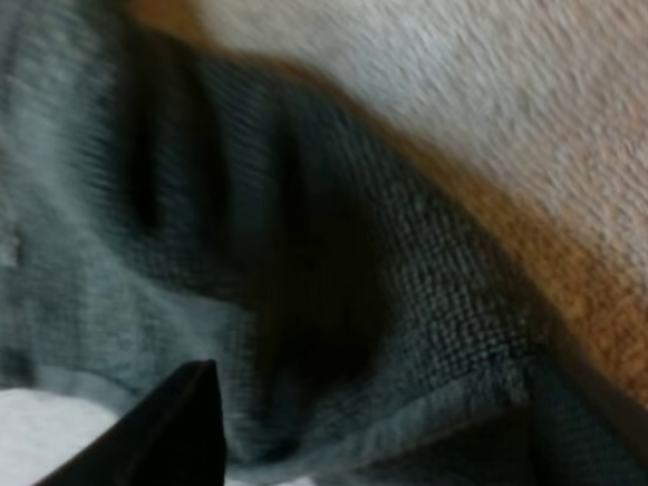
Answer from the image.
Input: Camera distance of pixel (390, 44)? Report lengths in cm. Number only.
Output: 18.5
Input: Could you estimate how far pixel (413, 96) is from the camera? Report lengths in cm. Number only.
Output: 18.0
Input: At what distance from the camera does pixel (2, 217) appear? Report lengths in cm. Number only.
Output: 21.0
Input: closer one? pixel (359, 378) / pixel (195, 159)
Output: pixel (359, 378)
